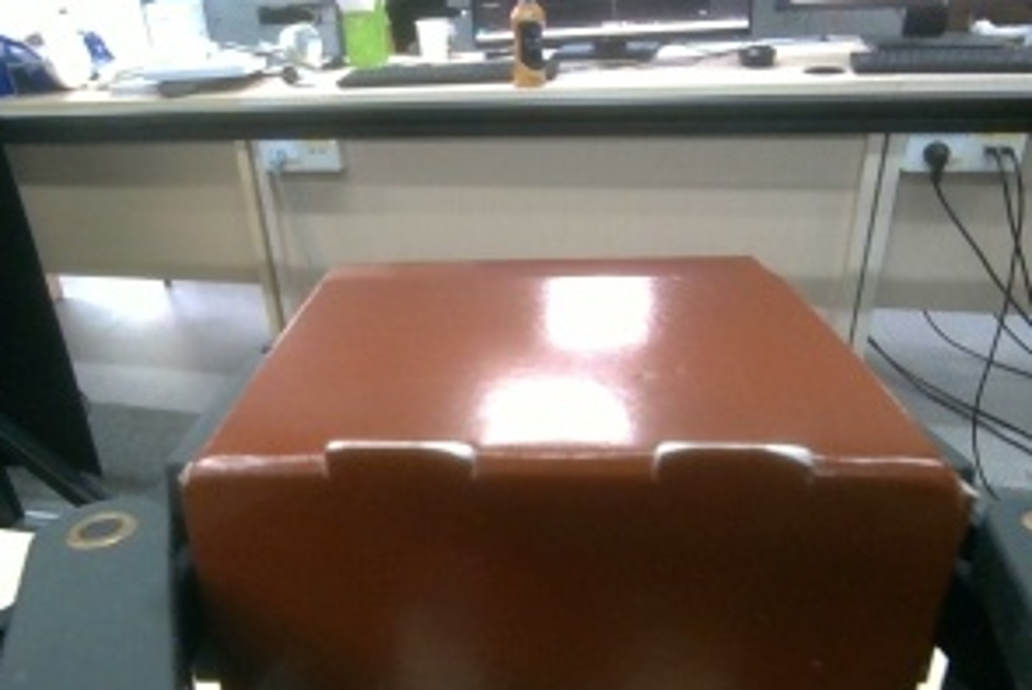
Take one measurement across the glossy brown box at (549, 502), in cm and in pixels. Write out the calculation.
Physical span: about 6.9 cm
Edges: (187, 502), (967, 502)
Span in the image = 967 - 187 = 780 px
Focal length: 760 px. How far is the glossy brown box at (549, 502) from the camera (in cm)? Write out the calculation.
Depth = focal length * physical span / span in the image = 760 * 6.9 / 780 = 6.7 cm
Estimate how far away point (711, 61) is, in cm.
146.3
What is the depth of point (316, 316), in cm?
9.7
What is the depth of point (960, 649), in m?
0.07
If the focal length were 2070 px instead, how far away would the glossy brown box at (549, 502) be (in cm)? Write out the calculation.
Depth = focal length * physical span / span in the image = 2070 * 6.9 / 780 = 18.3 cm
